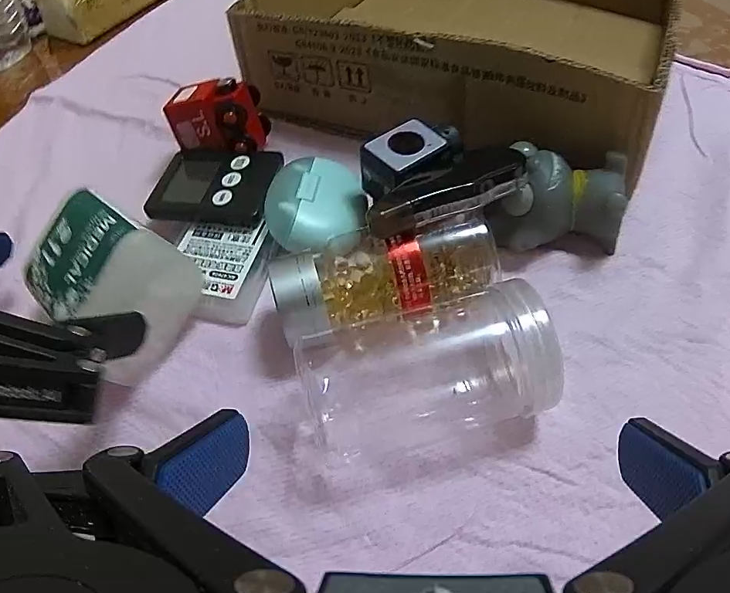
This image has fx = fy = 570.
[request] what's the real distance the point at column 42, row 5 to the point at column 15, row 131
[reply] Approx. 7.5 in.
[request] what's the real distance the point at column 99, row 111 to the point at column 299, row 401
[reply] Approx. 11.6 in.
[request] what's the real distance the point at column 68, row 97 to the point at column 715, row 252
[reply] Approx. 18.6 in.
